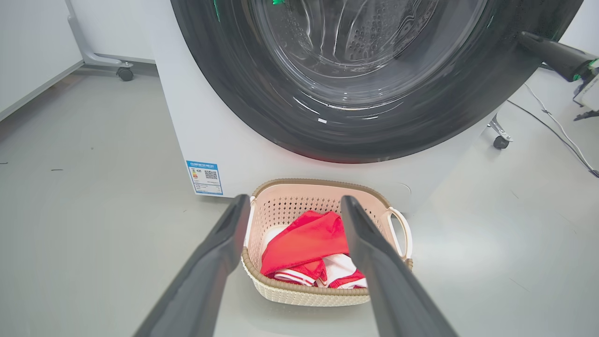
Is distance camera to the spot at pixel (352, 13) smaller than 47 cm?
yes

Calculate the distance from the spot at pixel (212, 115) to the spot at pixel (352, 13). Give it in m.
0.27 m

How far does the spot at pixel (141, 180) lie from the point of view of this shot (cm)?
58 cm

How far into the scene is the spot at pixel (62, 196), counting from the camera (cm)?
51 cm

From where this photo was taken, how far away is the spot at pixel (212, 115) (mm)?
394 mm

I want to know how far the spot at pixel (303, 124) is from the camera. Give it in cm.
37 cm

